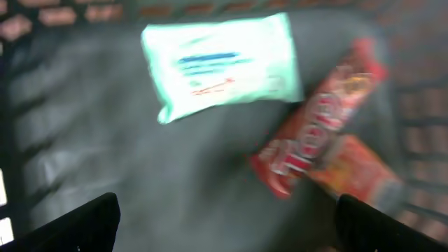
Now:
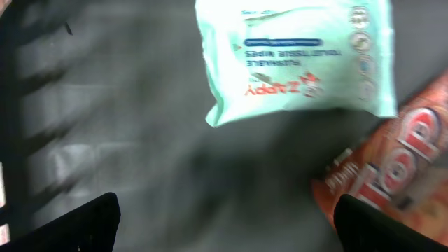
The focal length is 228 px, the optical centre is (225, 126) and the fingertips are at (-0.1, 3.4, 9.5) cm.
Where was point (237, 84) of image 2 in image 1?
[179, 90]
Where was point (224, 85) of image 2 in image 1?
[170, 91]
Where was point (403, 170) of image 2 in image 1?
[317, 140]
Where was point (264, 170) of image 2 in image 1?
[212, 152]
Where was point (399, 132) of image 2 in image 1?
[308, 113]
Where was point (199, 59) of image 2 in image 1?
[147, 78]
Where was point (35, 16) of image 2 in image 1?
[20, 59]
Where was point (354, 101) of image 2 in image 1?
[270, 93]
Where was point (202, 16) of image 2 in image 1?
[150, 45]
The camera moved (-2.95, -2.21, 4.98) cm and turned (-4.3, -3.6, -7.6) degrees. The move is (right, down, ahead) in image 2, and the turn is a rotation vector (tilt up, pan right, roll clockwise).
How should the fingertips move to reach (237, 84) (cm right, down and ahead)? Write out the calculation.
Match in image 1: (179, 90)
Lens distortion: small
Corrected for the turn = (179, 90) rotated by (4.3, 3.6, 7.6) degrees = (199, 68)
Parallax in x = 199 - 237 = -38 px
Pixels from centre = 199 - 225 = -26 px
Depth = (focal length * move right - pixels from centre * move ahead) / parallax = (228 * (-2.95) - (-26) * 4.98) / (-38) = (-672.6 - (-129.48)) / (-38) = -543.12 / (-38) = 14.3 cm
Right of the camera = (x - centre x) * depth / focal length = (237 - 225) * 14.3 / 228 = 0.8 cm
Down from the camera = (y - centre y) * depth / focal length = (84 - 126) * 14.3 / 228 = -2.6 cm
From the fingertips = (right, down, depth) - fingertips = (0.8, -2.6, 14.3) - (-0.1, 3.4, 9.5) = (0.9, -6.0, 4.8) cm
Between the fingers? no
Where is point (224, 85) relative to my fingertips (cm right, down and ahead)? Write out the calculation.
Match in image 1: (170, 91)
Lens distortion: small
Corrected for the turn = (170, 91) rotated by (4.3, 3.6, 7.6) degrees = (190, 68)
Parallax in x = 190 - 224 = -34 px
Pixels from centre = 190 - 225 = -35 px
Depth = (focal length * move right - pixels from centre * move ahead) / parallax = (228 * (-2.95) - (-35) * 4.98) / (-34) = (-672.6 - (-174.3)) / (-34) = -498.3 / (-34) = 14.7 cm
Right of the camera = (x - centre x) * depth / focal length = (224 - 225) * 14.7 / 228 = -0.1 cm
Down from the camera = (y - centre y) * depth / focal length = (85 - 126) * 14.7 / 228 = -2.6 cm
From the fingertips = (right, down, depth) - fingertips = (-0.1, -2.6, 14.7) - (-0.1, 3.4, 9.5) = (0.0, -6.0, 5.2) cm
Between the fingers? no
